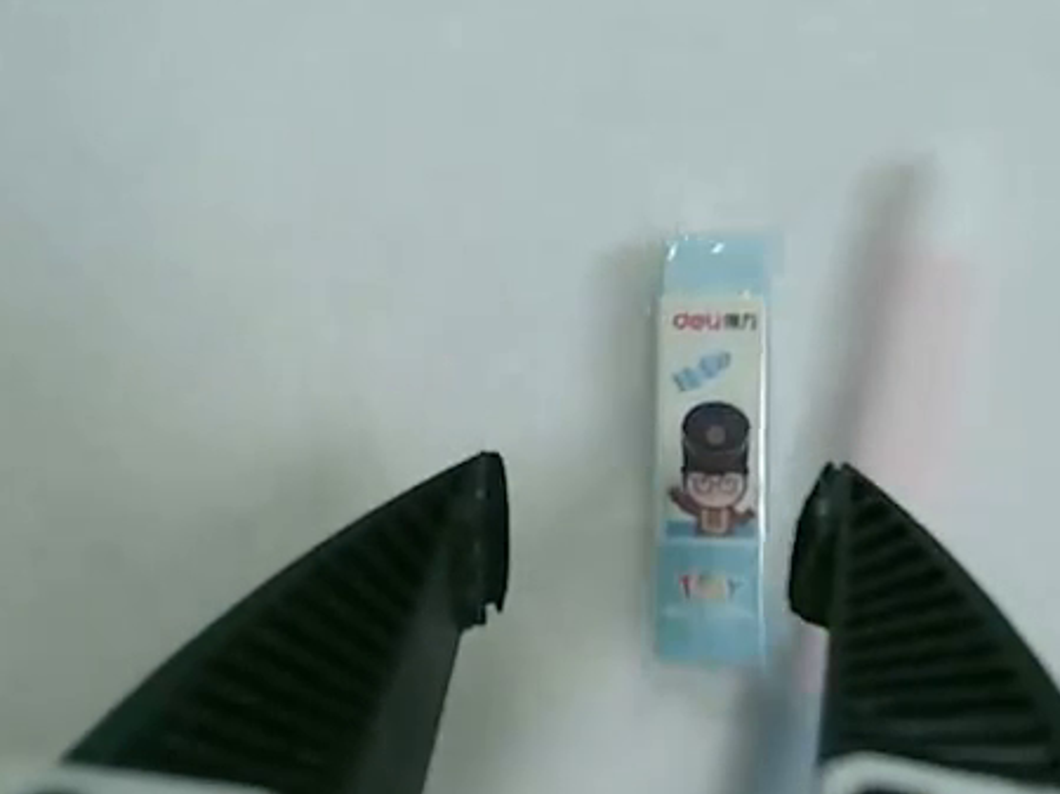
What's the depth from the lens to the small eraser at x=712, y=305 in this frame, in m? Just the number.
0.159
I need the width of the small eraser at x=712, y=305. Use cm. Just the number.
1.6
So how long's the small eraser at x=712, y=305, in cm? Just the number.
6.4
